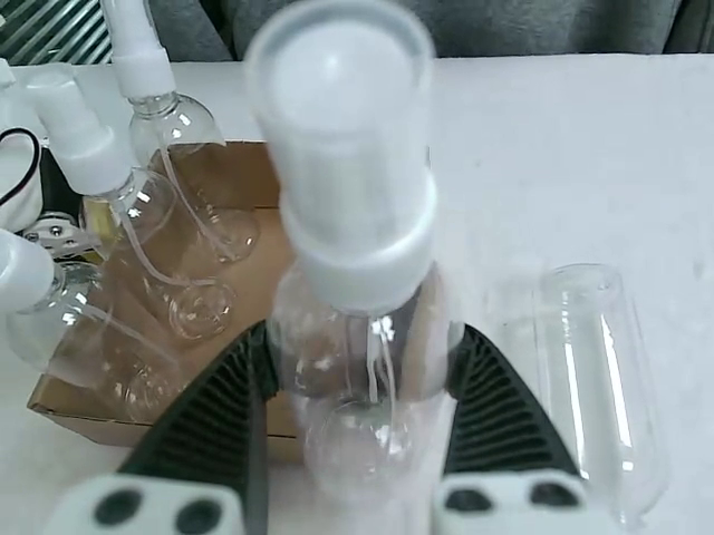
Identify whichever of pixel (676, 124) and pixel (481, 421) lies farther from the camera.
pixel (676, 124)
what's the real distance pixel (462, 263) to pixel (481, 421)
around 195 millimeters
From this vantage point, how far off is pixel (462, 263)?
around 289 millimeters
